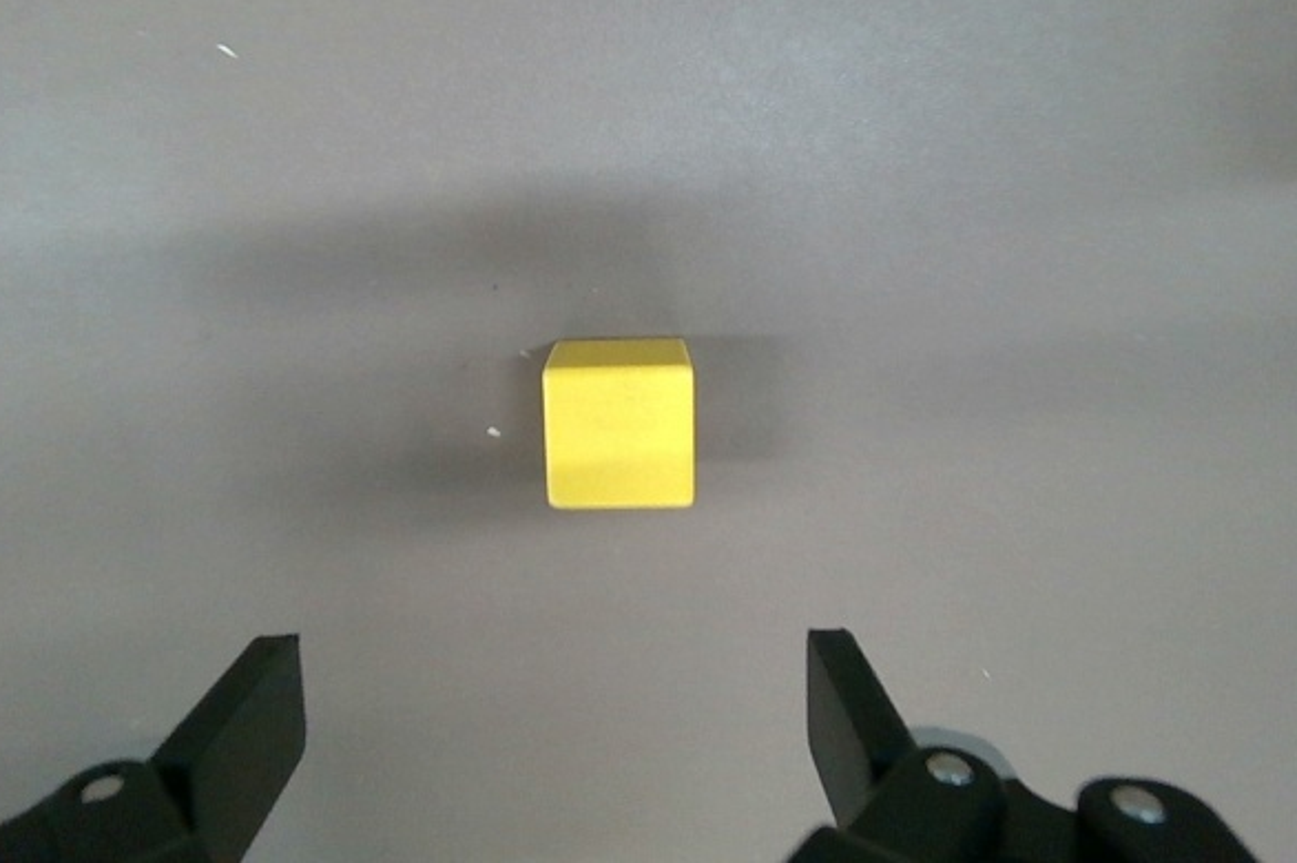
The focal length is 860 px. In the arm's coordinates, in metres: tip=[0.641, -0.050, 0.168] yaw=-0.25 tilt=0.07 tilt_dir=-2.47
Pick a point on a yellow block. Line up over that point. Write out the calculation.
Yellow block: pixel (620, 423)
Spot straight below the gripper: (591, 449)
Gap right in the picture ≈ 0.010 m
Gap up in the picture ≈ 0.009 m
Picture right, in the arm's axes = (cos(yaw), sin(yaw)) = (cos(-0.25), sin(-0.25)) = (0.969, -0.247)
Picture up, in the arm's axes = (-sin(yaw), cos(yaw)) = (0.247, 0.969)
Move = gap right × picture right + gap up × picture up = 0.010 × (0.969, -0.247) + 0.009 × (0.247, 0.969) = (0.012, 0.006) m
Target = tip + move = (0.641, -0.050) + (0.012, 0.006) = (0.653, -0.044) m
Distance to move = √(0.012² + 0.006²) = 0.013 m
Lined up before the move (within 0.02 m)? 0.013 < 0.02, so yes
